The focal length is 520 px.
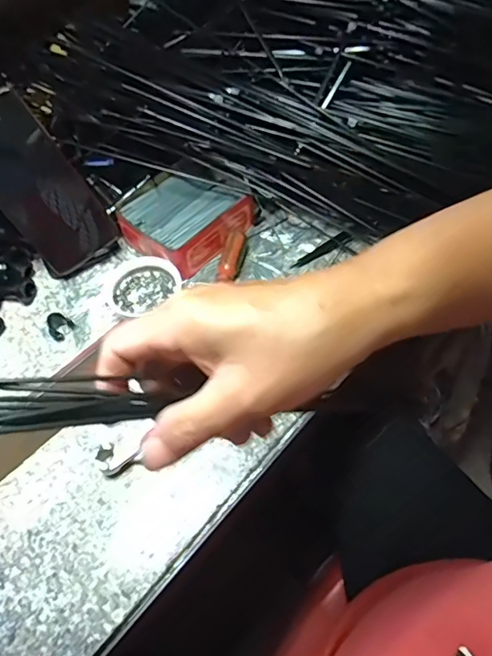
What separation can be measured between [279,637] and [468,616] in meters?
0.747

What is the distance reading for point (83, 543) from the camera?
1.308ft

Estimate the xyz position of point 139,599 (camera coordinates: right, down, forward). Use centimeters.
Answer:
(-7.7, 19.7, 37.4)

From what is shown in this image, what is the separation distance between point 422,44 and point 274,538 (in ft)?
2.661

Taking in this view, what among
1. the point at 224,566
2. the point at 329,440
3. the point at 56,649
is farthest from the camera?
the point at 224,566

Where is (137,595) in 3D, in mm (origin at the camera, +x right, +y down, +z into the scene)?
(-79, 195, 375)

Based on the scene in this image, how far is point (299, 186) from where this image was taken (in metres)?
0.538

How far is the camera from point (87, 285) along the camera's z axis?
54.7 cm

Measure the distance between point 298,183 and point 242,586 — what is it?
0.737m

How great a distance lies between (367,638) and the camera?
377 mm

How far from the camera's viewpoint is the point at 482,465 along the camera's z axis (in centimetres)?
125.1

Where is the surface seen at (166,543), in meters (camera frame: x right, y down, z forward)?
(-0.061, 0.165, 0.395)

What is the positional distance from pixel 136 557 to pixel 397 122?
0.477 meters

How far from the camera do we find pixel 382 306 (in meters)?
0.214

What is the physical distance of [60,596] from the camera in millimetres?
378

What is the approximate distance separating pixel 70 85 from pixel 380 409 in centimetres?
52.0

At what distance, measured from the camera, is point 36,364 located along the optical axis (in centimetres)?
49.5

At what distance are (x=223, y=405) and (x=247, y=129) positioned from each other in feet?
1.334

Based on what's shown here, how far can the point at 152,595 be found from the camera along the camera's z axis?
37.8cm

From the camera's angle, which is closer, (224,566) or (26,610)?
(26,610)

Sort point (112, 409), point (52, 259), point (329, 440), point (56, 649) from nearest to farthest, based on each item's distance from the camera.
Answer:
point (112, 409) < point (56, 649) < point (329, 440) < point (52, 259)

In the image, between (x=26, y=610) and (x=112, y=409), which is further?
(x=26, y=610)

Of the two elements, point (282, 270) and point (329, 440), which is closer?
point (282, 270)
